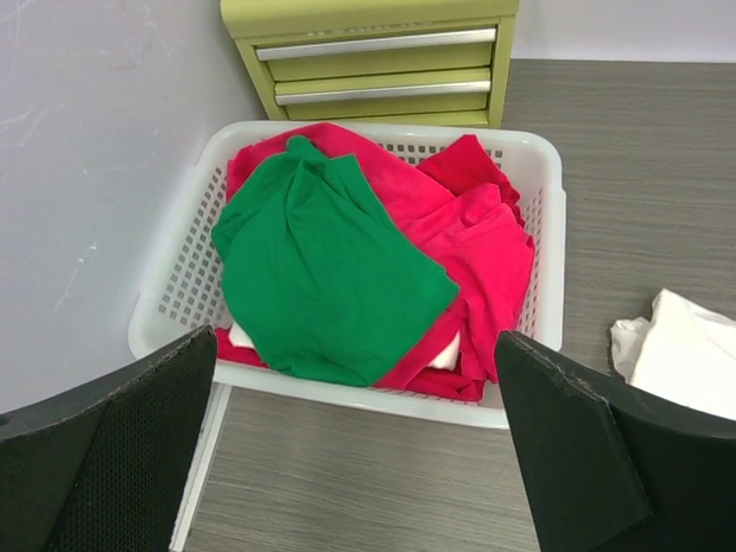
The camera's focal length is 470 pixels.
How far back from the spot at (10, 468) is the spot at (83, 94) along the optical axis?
roughly 272 mm
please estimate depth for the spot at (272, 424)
roughly 444 mm
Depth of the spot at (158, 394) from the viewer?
roughly 106 mm
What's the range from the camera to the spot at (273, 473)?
roughly 424 mm
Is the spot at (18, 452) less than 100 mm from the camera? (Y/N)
Y
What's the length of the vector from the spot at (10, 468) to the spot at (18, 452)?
roughly 2 mm
